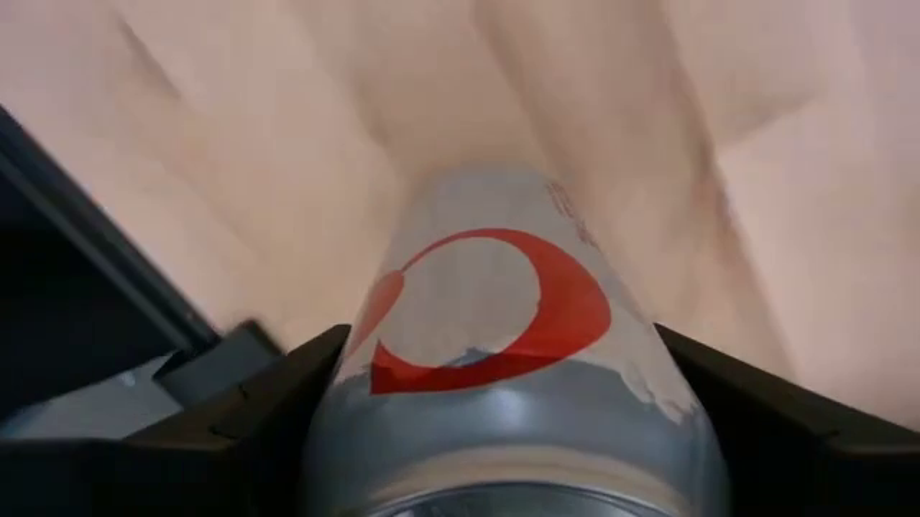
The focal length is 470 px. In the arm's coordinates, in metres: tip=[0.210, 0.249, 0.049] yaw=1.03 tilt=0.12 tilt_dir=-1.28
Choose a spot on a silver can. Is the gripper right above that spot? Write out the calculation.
Silver can: pixel (503, 388)
Spot straight below the gripper: (500, 242)
Offset right in the picture: about -0.001 m
Offset up in the picture: about 0.025 m (as if seen from straight overhead; perspective puts the point's pixel below the landing spot)
Picture right, in the arm's axes = (cos(yaw), sin(yaw)) = (cos(1.03), sin(1.03)) = (0.515, 0.857)
Picture up, in the arm's axes = (-sin(yaw), cos(yaw)) = (-0.857, 0.515)
Move = offset right * picture right + offset up * picture up = -0.001 * (0.515, 0.857) + 0.025 * (-0.857, 0.515) = (-0.022, 0.012) m
Goal = tip + move = (0.210, 0.249) + (-0.022, 0.012) = (0.188, 0.261) m
Length of the move = sqrt((-0.022)^2 + 0.012^2) = 0.025 m
Lined up (within 0.02 m)? 0.025 >= 0.02, so no
